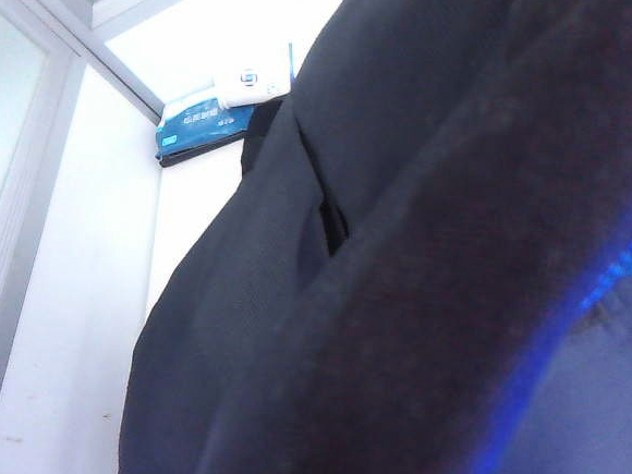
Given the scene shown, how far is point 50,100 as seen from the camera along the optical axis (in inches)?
19.11

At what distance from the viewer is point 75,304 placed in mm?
433

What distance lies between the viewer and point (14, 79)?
466 millimetres

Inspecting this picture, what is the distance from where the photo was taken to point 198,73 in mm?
587

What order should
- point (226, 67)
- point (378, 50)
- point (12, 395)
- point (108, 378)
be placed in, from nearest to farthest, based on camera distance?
point (378, 50)
point (12, 395)
point (108, 378)
point (226, 67)

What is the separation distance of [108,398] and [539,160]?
1.431 ft

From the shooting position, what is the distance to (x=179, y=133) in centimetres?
57.8

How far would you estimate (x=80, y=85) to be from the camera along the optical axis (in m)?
0.52

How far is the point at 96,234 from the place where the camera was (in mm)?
478

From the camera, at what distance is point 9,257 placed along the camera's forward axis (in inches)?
15.43

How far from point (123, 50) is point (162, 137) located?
0.10m

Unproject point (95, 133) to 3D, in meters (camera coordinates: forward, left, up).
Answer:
(0.521, 0.231, 0.108)

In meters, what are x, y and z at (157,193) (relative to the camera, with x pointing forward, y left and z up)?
(0.578, 0.184, 0.051)

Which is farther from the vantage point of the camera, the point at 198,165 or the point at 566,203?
the point at 198,165

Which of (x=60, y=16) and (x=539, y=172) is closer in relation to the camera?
(x=539, y=172)

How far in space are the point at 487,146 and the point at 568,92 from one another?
1.6cm

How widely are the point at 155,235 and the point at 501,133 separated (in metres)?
0.51

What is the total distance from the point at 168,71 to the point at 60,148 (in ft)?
0.56

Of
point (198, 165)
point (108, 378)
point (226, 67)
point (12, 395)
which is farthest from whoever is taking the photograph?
point (198, 165)

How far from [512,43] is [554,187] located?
0.03 m

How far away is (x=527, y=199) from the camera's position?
0.09 meters

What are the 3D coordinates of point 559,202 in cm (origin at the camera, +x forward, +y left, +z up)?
(8.4, -4.1, 0.6)

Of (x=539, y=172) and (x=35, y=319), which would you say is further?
(x=35, y=319)
